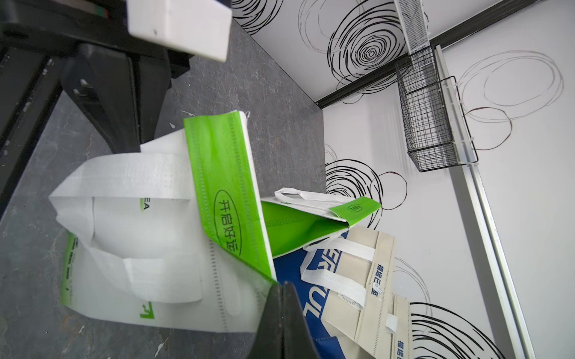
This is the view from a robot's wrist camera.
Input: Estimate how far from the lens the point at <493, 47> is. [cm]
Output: 58.4 centimeters
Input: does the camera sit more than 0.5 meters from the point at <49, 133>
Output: no
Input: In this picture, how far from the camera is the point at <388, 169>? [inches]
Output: 27.3 inches
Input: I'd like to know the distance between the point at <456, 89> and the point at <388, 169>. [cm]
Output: 27.4 centimeters
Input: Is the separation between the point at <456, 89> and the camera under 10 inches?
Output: no
